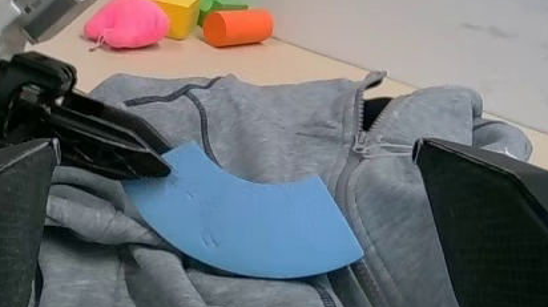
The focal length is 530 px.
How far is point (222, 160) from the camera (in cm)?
39.3
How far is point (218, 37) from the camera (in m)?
0.707
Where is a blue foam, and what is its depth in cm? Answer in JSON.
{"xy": [245, 227], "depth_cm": 28.3}
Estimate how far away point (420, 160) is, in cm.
10.1
